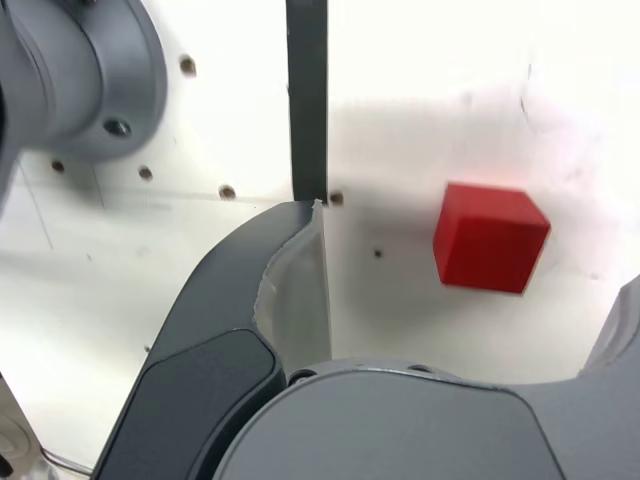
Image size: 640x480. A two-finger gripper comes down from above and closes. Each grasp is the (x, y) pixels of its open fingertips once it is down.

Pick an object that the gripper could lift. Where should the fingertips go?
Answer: [[400, 200], [565, 233]]

